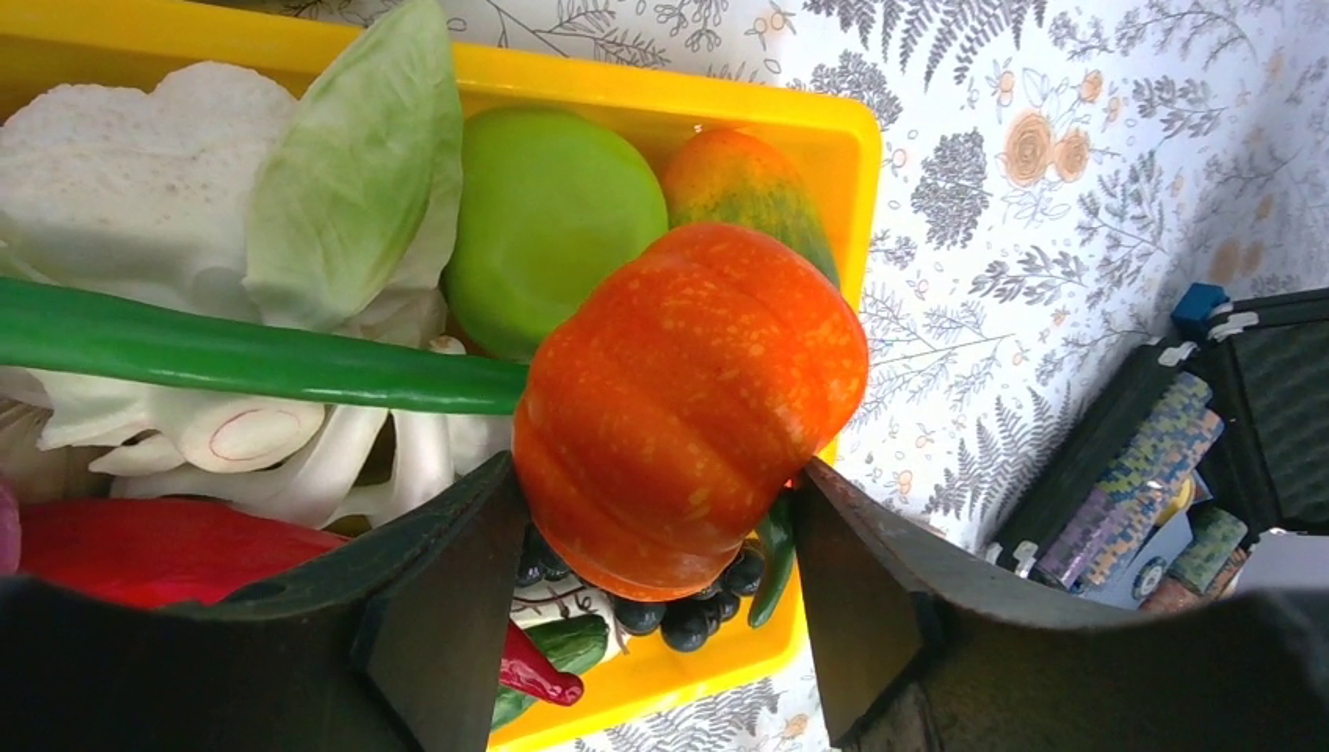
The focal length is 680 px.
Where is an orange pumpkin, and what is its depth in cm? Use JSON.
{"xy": [699, 383], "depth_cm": 11.9}
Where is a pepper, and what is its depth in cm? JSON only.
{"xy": [71, 329], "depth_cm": 12.6}
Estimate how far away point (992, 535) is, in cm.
47.2
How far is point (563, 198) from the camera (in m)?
0.19
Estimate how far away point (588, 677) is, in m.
0.28
